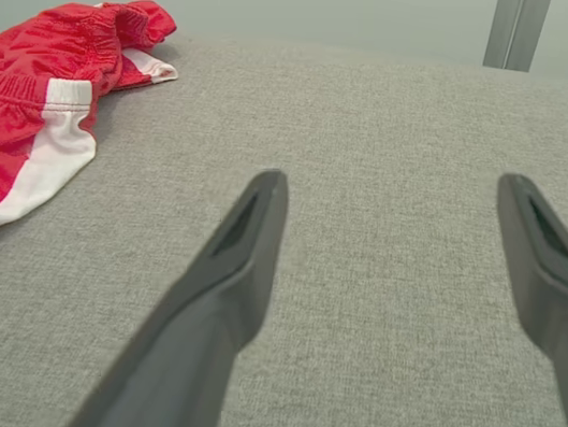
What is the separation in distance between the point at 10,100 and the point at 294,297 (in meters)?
0.194

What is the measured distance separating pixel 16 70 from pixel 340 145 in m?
0.191

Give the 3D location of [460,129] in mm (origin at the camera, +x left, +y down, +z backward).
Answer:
(-118, -56, -334)

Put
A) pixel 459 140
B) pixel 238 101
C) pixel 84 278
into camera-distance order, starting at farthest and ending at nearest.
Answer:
pixel 238 101 > pixel 459 140 > pixel 84 278

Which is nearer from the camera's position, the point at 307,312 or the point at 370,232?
the point at 307,312

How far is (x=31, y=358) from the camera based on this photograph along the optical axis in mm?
221

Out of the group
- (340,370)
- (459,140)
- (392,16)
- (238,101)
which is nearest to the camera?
(340,370)

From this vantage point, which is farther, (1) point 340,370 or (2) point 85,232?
(2) point 85,232

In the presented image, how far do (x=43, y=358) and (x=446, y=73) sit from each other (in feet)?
1.134

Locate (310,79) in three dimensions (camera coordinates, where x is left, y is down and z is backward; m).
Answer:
(-0.021, -0.104, -0.396)

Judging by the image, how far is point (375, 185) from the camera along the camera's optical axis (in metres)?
0.289

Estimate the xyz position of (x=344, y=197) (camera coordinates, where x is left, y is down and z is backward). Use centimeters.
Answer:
(-3.3, -0.9, -28.3)

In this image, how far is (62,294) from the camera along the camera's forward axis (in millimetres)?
243

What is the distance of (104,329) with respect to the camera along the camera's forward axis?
0.229 m

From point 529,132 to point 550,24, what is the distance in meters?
0.451

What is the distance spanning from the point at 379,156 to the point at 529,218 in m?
0.228

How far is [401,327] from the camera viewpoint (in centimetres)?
22.1

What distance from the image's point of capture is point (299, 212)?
27.5 centimetres

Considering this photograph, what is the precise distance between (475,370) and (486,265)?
5.7 cm

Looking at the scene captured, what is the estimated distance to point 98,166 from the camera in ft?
1.025

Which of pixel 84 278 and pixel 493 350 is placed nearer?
pixel 493 350

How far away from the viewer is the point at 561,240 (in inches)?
3.20

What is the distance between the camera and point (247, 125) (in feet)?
1.111
